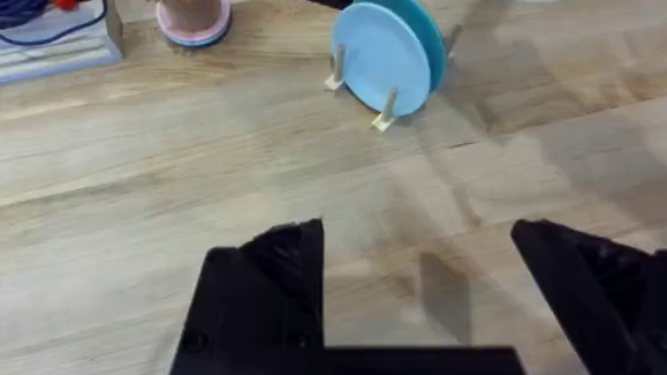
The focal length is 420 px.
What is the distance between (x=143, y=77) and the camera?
1.484ft

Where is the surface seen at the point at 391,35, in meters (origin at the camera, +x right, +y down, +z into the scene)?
(0.050, -0.132, 0.369)

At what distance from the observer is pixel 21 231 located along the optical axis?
0.40m

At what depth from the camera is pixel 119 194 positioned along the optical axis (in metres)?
0.41

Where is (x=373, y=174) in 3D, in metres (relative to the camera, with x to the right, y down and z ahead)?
(0.042, -0.013, 0.438)

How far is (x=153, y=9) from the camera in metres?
0.48

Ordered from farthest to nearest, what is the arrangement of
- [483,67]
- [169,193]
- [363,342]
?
[483,67] → [169,193] → [363,342]

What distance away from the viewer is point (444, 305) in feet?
1.32

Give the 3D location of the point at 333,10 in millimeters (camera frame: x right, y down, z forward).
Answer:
(0, -204, 493)

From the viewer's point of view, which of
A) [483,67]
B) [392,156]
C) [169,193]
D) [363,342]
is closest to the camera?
[363,342]

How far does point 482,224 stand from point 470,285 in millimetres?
64

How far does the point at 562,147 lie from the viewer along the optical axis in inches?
18.16

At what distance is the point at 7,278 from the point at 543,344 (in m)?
0.51

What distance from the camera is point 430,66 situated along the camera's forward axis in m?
0.38

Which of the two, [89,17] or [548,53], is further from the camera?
[548,53]

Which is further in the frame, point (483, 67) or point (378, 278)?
point (483, 67)

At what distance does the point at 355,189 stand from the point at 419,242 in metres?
0.08

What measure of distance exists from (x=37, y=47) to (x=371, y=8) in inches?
13.70

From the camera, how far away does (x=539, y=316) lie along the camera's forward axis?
0.41 m

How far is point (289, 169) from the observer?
17.06 inches

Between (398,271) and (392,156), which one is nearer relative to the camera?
(398,271)

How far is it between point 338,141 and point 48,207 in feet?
0.97

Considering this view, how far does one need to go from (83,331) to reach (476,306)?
368 mm
